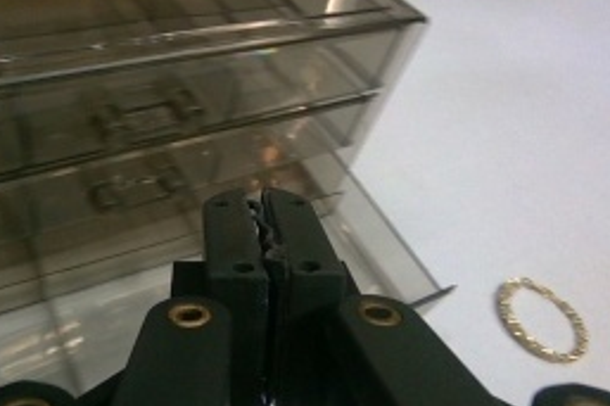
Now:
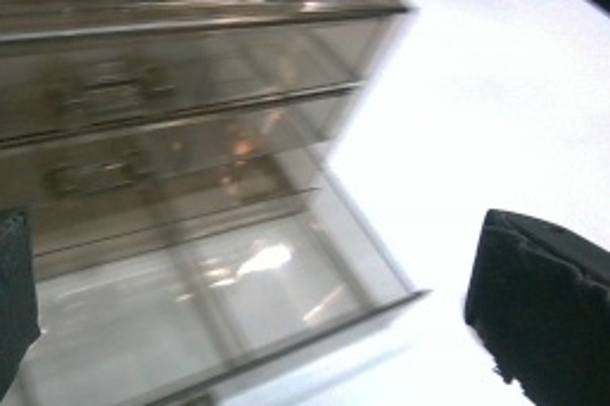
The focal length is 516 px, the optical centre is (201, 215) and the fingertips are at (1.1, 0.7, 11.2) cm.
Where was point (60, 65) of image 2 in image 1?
[100, 91]
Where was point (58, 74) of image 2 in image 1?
[98, 101]
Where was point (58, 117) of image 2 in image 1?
[100, 140]
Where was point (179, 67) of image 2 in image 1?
[209, 87]
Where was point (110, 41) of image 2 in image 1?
[145, 69]
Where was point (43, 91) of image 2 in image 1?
[86, 118]
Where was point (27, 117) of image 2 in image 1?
[71, 141]
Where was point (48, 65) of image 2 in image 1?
[89, 92]
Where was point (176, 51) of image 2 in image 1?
[206, 70]
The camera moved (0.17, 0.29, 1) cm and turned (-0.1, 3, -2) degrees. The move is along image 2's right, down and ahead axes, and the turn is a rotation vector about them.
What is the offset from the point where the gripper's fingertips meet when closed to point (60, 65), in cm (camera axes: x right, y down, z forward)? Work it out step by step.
Same point in image 1: (100, 91)
Lens distortion: small
Without the rotation = (100, 91) rotated by (0.1, -3, 2) degrees = (76, 85)
Disparity in y = 85 - 65 = 20 px
Pixels from centre = 85 - 215 = -130 px
Depth = (focal length * move down - pixels from centre * move ahead) / disparity = (516 * 0.29 - (-130) * 1) / 20 = (149.64 - (-130)) / 20 = 279.64 / 20 = 14.0 cm
Right of the camera = (x - centre x) * depth / focal length = (60 - 201) * 14.0 / 516 = -3.8 cm
Down from the camera = (y - centre y) * depth / focal length = (65 - 215) * 14.0 / 516 = -4.1 cm
Offset = (right, down, depth) - fingertips = (-3.8, -4.1, 14.0) - (1.1, 0.7, 11.2) = (-4.9, -4.8, 2.8) cm
Between the fingers? no
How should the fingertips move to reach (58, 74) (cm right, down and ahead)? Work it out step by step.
Same point in image 1: (98, 101)
Lens distortion: small
Without the rotation = (98, 101) rotated by (0.1, -3, 2) degrees = (74, 95)
Disparity in y = 95 - 74 = 21 px
Pixels from centre = 95 - 215 = -120 px
Depth = (focal length * move down - pixels from centre * move ahead) / disparity = (516 * 0.29 - (-120) * 1) / 21 = (149.64 - (-120)) / 21 = 269.64 / 21 = 12.8 cm
Right of the camera = (x - centre x) * depth / focal length = (58 - 201) * 12.8 / 516 = -3.5 cm
Down from the camera = (y - centre y) * depth / focal length = (74 - 215) * 12.8 / 516 = -3.5 cm
Offset = (right, down, depth) - fingertips = (-3.5, -3.5, 12.8) - (1.1, 0.7, 11.2) = (-4.6, -4.2, 1.6) cm
Between the fingers? no
